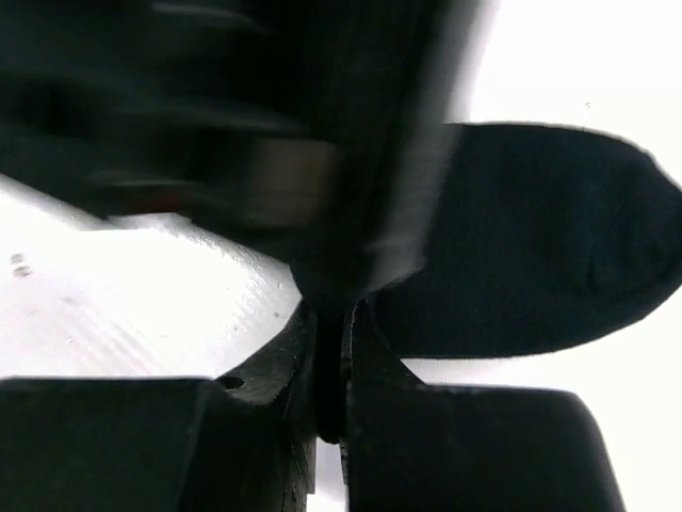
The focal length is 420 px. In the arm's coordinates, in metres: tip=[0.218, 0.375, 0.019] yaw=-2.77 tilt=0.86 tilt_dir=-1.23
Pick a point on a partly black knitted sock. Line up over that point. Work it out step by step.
Partly black knitted sock: at (555, 245)
Spot straight below the gripper: (334, 303)
Gap right in the image: about 0.083 m
Gap up in the image: about 0.021 m
Image right, in the arm's axes = (cos(yaw), sin(yaw)) = (cos(-2.77), sin(-2.77)) = (-0.932, -0.363)
Image up, in the arm's axes = (-sin(yaw), cos(yaw)) = (0.363, -0.932)
Move = gap right * image right + gap up * image up = 0.083 * (-0.932, -0.363) + 0.021 * (0.363, -0.932) = (-0.070, -0.050) m
Goal = tip + move = (0.218, 0.375) + (-0.070, -0.050) = (0.148, 0.325) m
Length of the move = sqrt((-0.070)^2 + (-0.050)^2) = 0.086 m
Lined up before moving (within 0.02 m)? 0.086 >= 0.02, so no
